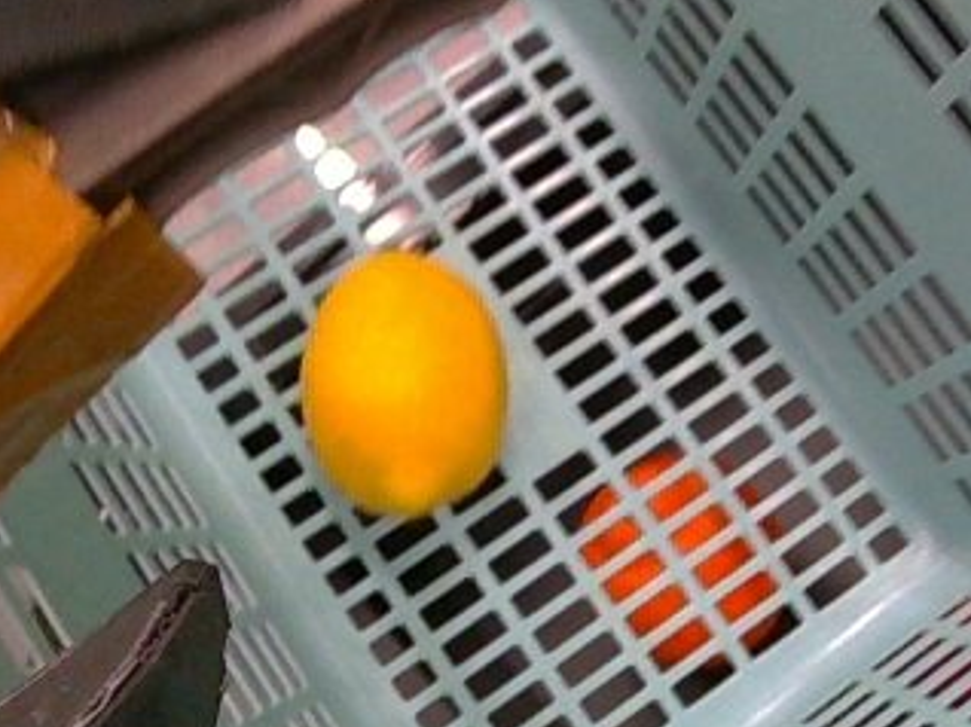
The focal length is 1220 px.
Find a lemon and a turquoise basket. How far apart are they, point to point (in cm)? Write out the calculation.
Lemon: at (404, 352), depth: about 37.2 cm
Turquoise basket: at (825, 197), depth: about 36.7 cm
Gap in the image plane: about 13.6 cm
Depth gap = 37.2 - 36.7 = 0.5 cm
Distance = sqrt(gap in the image plane^2 + depth gap^2) = sqrt(13.6^2 + 0.5^2) = 13.6 cm
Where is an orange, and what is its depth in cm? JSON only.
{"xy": [743, 588], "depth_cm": 41.9}
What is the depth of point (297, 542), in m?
0.400
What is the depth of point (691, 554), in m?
0.414
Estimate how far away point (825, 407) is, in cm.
43.1
